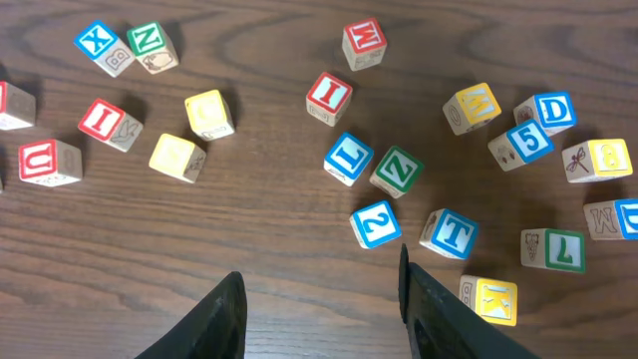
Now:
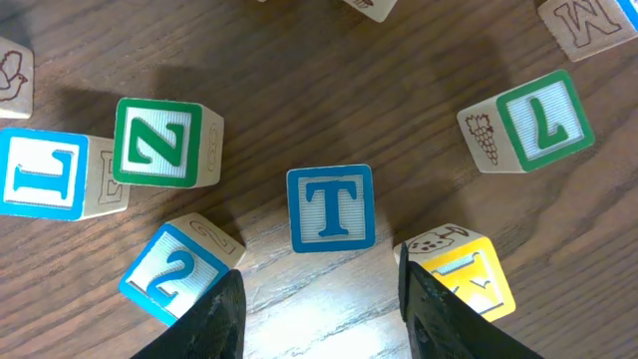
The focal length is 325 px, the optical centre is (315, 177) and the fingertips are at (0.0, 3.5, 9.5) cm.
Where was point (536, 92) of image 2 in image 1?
[565, 236]
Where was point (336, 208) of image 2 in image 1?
[457, 233]
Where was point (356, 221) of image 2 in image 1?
[462, 244]
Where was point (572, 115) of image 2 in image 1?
[578, 255]
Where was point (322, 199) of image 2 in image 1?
[453, 227]
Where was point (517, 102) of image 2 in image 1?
[555, 235]
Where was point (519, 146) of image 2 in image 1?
[548, 254]
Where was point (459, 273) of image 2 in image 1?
[496, 293]
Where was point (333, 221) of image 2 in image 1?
[453, 237]
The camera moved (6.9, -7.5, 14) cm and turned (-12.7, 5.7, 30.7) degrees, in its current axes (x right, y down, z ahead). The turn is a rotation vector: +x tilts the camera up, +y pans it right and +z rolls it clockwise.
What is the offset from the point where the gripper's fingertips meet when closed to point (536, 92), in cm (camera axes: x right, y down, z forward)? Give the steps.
Match in image 1: (565, 236)
Lens distortion: small
Without the rotation = (565, 236) rotated by (12.7, -5.7, -30.7) degrees = (501, 43)
Shift in y = 43 − 92 = -49 px
Pixels from centre = 43 − 177 = -134 px
Depth = (focal length × move down − pixels from centre × move ahead) / shift = (325 × (-7.5) − (-134) × 14) / (-49) = (-2437.5 − (-1876)) / (-49) = -561.5 / (-49) = 11.5 cm
Right of the camera ≈ 8.0 cm
Down from the camera ≈ -3.0 cm
Offset = (right, down, depth) − fingertips = (8.0, -3.0, 11.5) − (0.0, 3.5, 9.5) = (8.0, -6.5, 2.0) cm
Would closing now pinch that exact spot? no
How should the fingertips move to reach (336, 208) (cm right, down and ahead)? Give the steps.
Match in image 1: (457, 233)
Lens distortion: small
Without the rotation = (457, 233) rotated by (12.7, -5.7, -30.7) degrees = (412, 93)
Shift in y = 93 − 208 = -115 px
Pixels from centre = 93 − 177 = -84 px
Depth = (focal length × move down − pixels from centre × move ahead) / shift = (325 × (-7.5) − (-84) × 14) / (-115) = (-2437.5 − (-1176)) / (-115) = -1261.5 / (-115) = 11.0 cm
Right of the camera = (x − centre x) × depth / focal length = (336 − 315) × 11.0 / 325 = 0.7 cm
Down from the camera = (y − centre y) × depth / focal length = (208 − 177) × 11.0 / 325 = 1.0 cm
Offset = (right, down, depth) − fingertips = (0.7, 1.0, 11.0) − (0.0, 3.5, 9.5) = (0.7, -2.5, 1.5) cm
Would closing now pinch that exact spot? no
